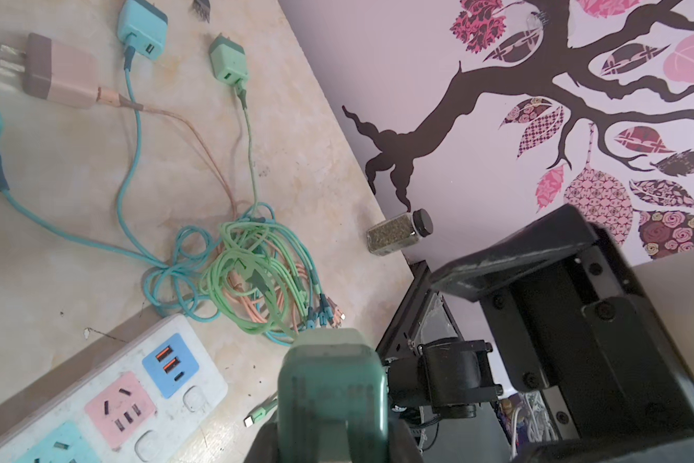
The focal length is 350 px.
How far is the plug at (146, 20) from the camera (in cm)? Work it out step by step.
Real size ≈ 5.0 cm
Opposite edges: (132, 48), (154, 6)
Apparent size = √((154 − 132)² + (48 − 6)²) = 47 px
Distance = focal length × real size ÷ apparent size = 350 × 5.0 ÷ 47 = 37.2 cm
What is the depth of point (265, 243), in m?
0.41
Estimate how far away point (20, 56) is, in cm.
28.4
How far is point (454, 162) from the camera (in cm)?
67.2
